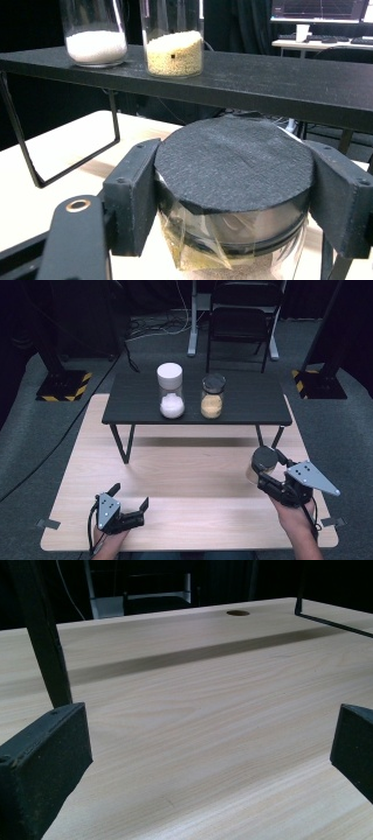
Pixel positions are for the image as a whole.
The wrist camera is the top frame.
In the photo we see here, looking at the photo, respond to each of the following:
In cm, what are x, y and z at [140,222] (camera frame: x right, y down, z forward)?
(-1.3, 2.3, 7.2)

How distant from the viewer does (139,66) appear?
29.9 cm

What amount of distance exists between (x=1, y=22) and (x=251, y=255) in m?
1.44

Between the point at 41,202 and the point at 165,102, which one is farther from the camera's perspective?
the point at 165,102

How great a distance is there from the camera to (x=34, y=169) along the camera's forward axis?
1.432 ft

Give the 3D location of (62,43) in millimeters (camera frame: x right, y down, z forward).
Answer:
(-662, -518, 1415)

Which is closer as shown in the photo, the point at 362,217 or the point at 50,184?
the point at 362,217

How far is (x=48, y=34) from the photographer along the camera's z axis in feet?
4.37

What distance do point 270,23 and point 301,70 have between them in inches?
80.21

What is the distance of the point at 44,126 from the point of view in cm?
142.2

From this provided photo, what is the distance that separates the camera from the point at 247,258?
0.06m

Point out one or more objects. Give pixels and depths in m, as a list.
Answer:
- jar (233, 193): 0.061 m

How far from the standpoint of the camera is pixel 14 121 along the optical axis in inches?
15.57

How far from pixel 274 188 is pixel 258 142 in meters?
0.02

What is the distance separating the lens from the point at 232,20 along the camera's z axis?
7.007 feet

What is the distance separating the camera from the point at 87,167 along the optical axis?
1.677 feet

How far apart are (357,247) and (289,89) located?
161mm

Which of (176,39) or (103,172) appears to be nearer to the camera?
(176,39)
